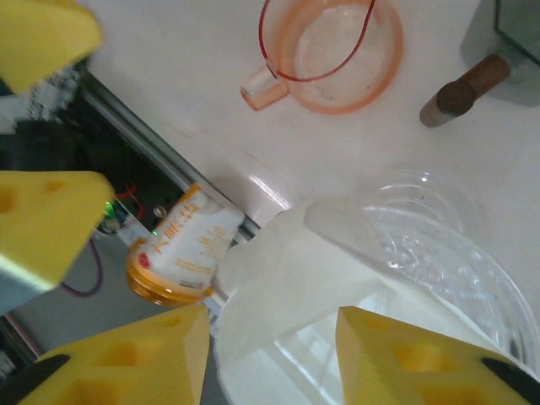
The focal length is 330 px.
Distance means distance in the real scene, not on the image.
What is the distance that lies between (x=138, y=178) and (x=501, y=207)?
14.63 inches

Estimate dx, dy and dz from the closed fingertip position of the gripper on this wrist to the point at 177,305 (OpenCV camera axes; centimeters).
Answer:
(-9.0, 6.8, 23.0)

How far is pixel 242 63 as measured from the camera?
333 millimetres

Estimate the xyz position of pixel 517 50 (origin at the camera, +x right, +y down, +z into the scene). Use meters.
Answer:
(0.127, -0.078, 0.168)

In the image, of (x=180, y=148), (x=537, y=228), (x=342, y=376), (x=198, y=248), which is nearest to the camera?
(x=342, y=376)

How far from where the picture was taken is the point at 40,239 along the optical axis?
94mm

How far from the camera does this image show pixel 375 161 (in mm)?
291

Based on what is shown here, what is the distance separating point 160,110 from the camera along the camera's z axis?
386 millimetres

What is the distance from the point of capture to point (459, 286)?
276 millimetres

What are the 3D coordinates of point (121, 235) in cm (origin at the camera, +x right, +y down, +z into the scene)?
(-19.7, 4.5, 44.5)

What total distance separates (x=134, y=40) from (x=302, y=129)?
237 millimetres

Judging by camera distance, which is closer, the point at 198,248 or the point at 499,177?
the point at 499,177

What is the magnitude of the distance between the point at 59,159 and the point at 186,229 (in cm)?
13.5

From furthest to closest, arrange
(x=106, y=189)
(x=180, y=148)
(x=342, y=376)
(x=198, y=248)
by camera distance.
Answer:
1. (x=180, y=148)
2. (x=198, y=248)
3. (x=106, y=189)
4. (x=342, y=376)

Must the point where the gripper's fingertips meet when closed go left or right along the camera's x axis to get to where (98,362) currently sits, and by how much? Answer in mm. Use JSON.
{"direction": "left", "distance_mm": 34}

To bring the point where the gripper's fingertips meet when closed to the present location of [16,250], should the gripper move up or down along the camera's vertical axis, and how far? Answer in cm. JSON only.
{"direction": "up", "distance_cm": 2.1}

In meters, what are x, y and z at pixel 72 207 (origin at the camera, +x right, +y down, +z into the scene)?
(-0.060, 0.002, 0.100)

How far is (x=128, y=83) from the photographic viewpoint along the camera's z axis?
0.402m

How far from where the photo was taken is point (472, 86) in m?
0.180

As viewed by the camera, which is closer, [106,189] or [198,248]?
[106,189]

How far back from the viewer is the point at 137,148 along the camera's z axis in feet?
1.316

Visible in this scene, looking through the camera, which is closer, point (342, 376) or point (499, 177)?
point (342, 376)

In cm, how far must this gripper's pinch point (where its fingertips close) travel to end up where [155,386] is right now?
4.5

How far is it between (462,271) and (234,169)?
23.2 cm

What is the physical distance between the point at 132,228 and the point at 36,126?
0.171m

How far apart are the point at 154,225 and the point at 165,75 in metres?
0.177

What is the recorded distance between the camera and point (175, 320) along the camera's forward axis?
0.080 meters
